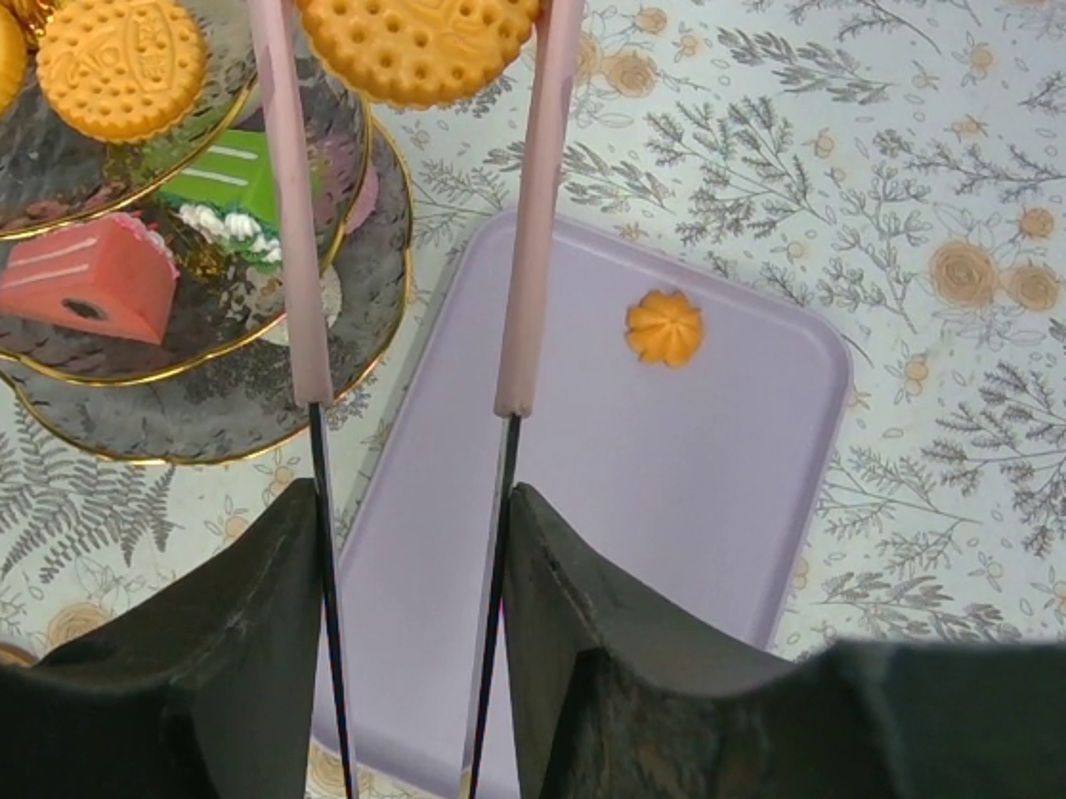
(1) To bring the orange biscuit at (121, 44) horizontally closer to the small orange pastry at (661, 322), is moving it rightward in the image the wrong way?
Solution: no
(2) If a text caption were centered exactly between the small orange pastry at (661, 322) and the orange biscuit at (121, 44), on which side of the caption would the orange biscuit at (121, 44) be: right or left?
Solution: left
